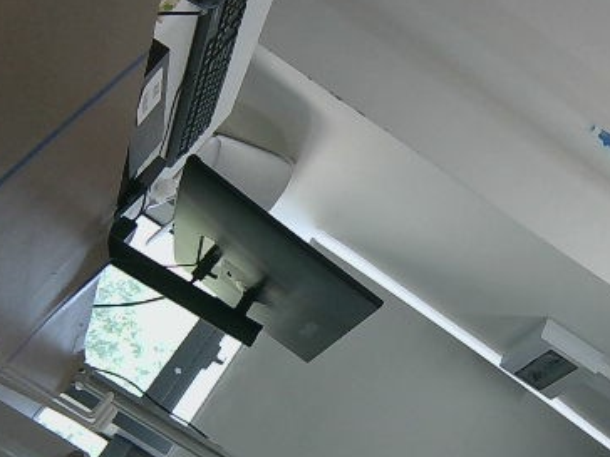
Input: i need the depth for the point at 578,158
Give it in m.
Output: 2.532 metres
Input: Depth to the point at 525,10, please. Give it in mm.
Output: 2667 millimetres
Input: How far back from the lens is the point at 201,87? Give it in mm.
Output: 1377 millimetres
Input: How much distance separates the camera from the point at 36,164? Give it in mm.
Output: 685 millimetres
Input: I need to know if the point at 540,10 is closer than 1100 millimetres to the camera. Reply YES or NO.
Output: NO
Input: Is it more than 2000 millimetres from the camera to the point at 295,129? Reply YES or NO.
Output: YES
